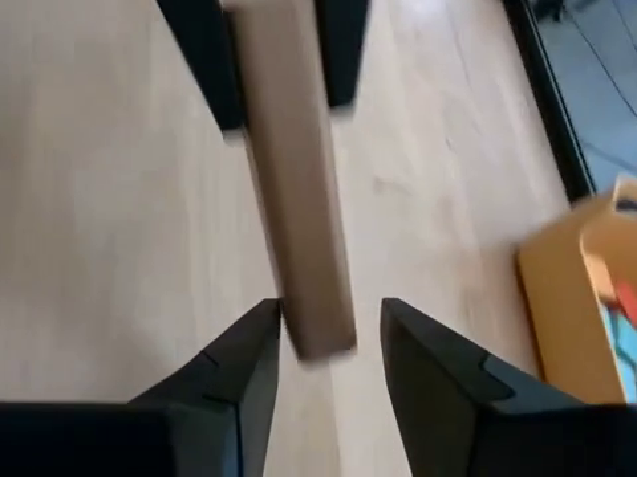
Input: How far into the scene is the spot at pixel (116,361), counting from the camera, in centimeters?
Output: Maybe 15.7 centimeters.
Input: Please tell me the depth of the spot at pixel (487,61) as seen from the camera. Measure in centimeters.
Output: 44.0 centimeters.
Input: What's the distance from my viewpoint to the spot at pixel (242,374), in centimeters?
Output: The camera is 6.7 centimeters from the spot at pixel (242,374).
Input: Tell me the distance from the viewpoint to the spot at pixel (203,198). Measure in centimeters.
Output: 20.3 centimeters from the camera.
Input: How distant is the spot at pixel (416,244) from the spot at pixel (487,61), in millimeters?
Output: ~263 millimeters
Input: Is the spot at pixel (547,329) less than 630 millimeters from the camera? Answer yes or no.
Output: yes
